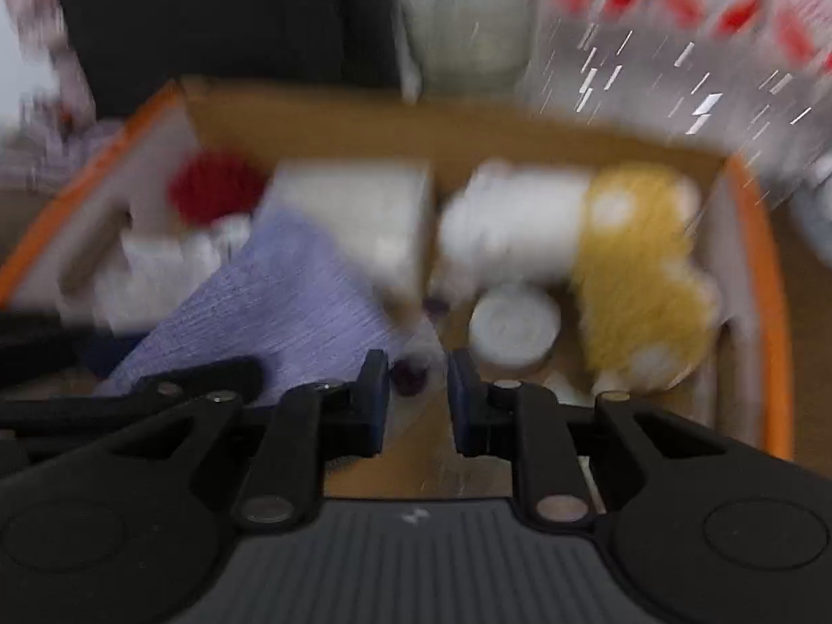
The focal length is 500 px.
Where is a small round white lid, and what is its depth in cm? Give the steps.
Position in the image: (514, 328)
Edge pixels: (472, 315), (556, 337)
Apparent span = √((556 − 472)² + (337 − 315)²) = 87 px
Physical span ≈ 3.8 cm
Distance = focal length × physical span ÷ apparent span = 500 × 3.8 ÷ 87 = 21.8 cm
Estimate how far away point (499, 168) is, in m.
0.24
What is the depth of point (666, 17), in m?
0.20
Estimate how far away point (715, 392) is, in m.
0.16
